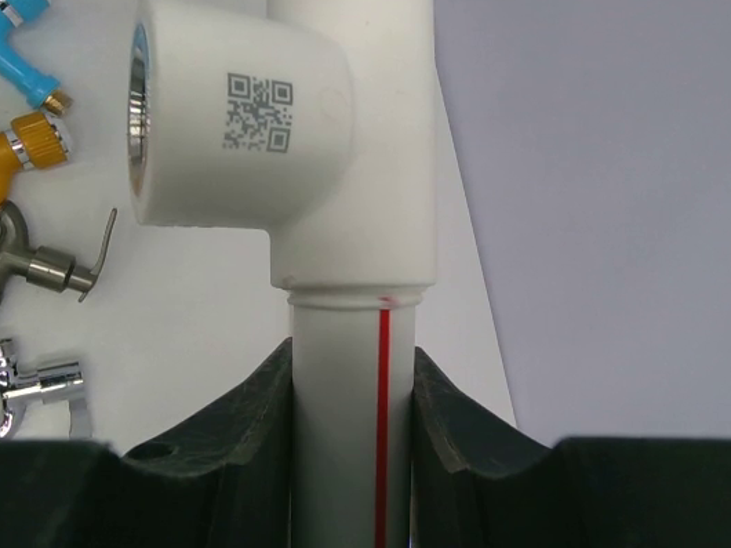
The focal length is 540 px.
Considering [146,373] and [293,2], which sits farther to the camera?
[146,373]

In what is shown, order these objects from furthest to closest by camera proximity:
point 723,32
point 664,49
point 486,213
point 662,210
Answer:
point 486,213 > point 662,210 > point 664,49 > point 723,32

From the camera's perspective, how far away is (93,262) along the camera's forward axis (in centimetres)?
42.5

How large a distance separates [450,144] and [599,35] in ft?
0.684

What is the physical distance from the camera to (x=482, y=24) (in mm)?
584

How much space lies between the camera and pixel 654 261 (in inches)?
20.53

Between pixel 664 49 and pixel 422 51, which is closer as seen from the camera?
pixel 422 51

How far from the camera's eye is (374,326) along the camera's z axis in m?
0.103

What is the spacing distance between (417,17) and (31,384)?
0.403 meters

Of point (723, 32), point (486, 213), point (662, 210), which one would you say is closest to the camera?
point (723, 32)

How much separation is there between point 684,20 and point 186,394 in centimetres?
51.8

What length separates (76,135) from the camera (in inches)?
16.44

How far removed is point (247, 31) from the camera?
86 millimetres

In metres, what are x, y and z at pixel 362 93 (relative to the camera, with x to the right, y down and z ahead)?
(-0.001, -0.032, 0.097)

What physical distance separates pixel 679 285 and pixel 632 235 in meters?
0.063

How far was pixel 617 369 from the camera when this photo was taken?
593 millimetres

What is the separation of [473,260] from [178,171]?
627 millimetres

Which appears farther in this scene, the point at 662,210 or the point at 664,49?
the point at 662,210

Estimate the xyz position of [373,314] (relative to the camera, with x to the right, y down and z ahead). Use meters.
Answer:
(0.001, 0.008, 0.103)

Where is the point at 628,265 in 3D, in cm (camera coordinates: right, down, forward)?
(26.5, -0.8, 54.5)

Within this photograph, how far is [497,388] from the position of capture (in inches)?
28.20

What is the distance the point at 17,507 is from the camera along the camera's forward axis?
1.24 inches

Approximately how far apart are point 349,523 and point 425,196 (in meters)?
0.066
